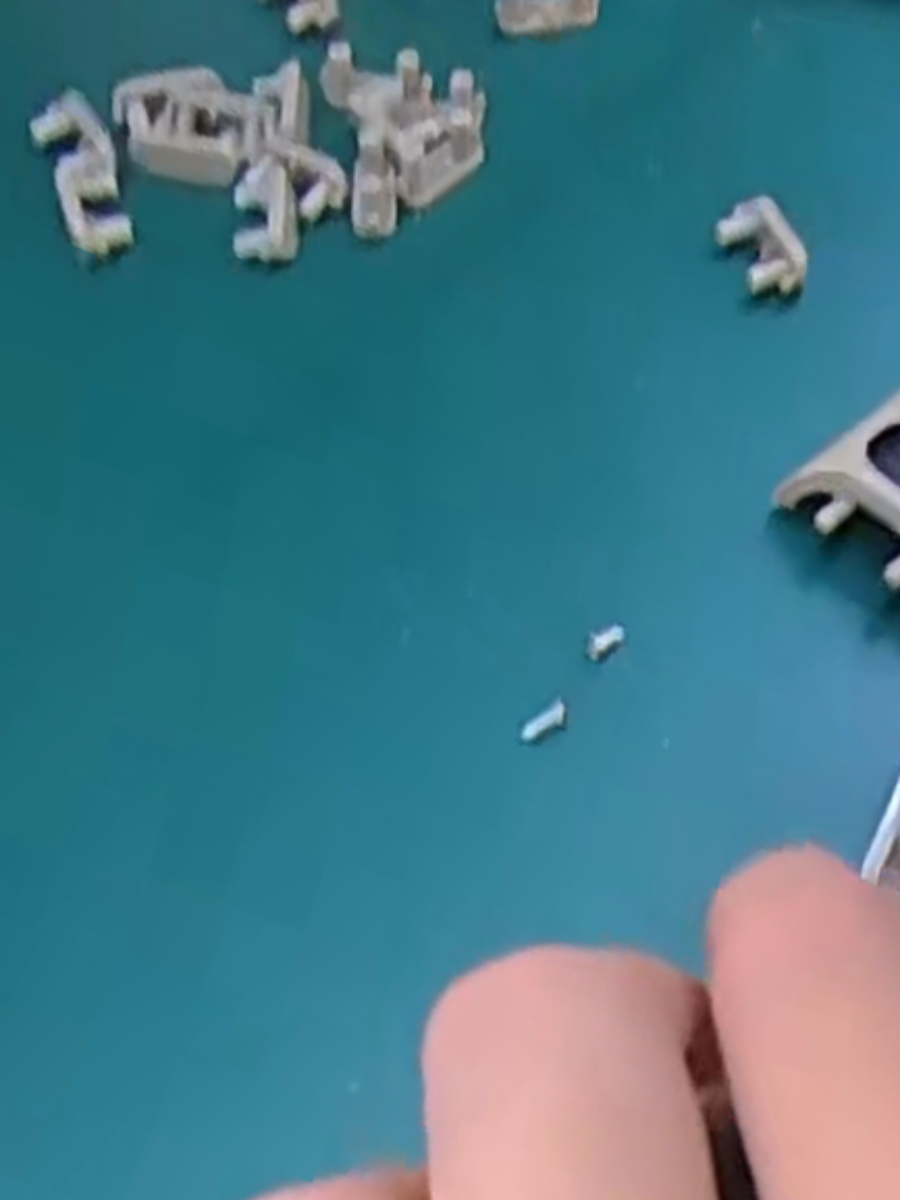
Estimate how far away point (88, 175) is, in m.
0.24
